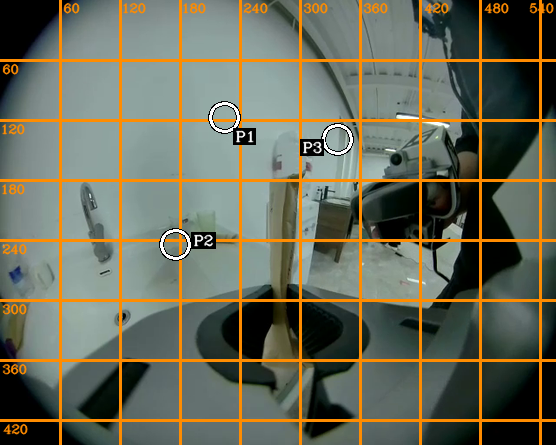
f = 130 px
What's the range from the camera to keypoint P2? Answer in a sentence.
The distance between the lens and keypoint P2 is 428 millimetres.
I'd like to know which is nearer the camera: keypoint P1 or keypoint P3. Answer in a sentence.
In the depth comparison of keypoint P1 and keypoint P3, the closer one is keypoint P1.
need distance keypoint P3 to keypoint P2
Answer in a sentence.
The 3D distance between keypoint P3 and keypoint P2 comes to 2704 millimetres.
